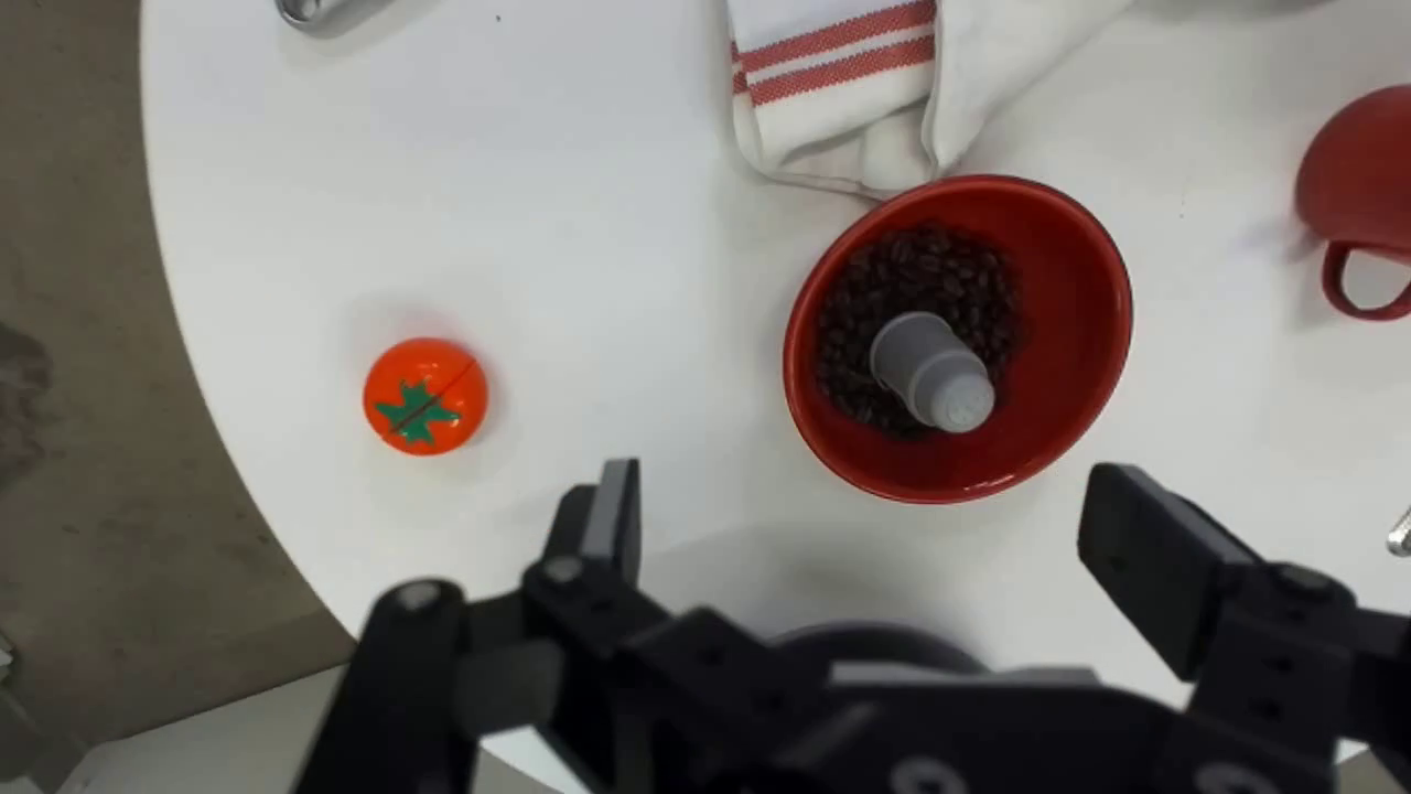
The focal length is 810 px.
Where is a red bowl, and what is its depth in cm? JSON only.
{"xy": [1065, 332], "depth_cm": 41.2}
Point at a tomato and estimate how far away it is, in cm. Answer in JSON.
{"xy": [424, 398], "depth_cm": 38.7}
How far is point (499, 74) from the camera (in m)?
0.370
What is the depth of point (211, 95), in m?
0.366
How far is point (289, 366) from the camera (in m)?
0.420
